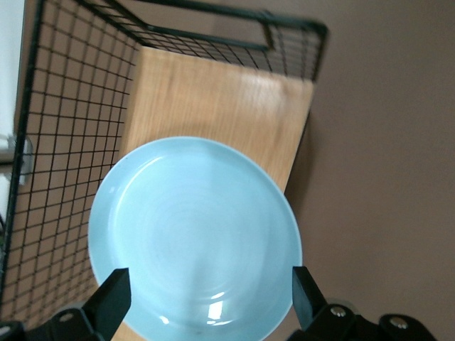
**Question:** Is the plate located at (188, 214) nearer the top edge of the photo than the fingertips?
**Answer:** Yes.

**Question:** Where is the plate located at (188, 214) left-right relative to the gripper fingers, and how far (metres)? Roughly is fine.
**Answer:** 0.02 m to the left.

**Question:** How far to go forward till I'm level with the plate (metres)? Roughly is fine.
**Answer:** Roughly 0.07 m.

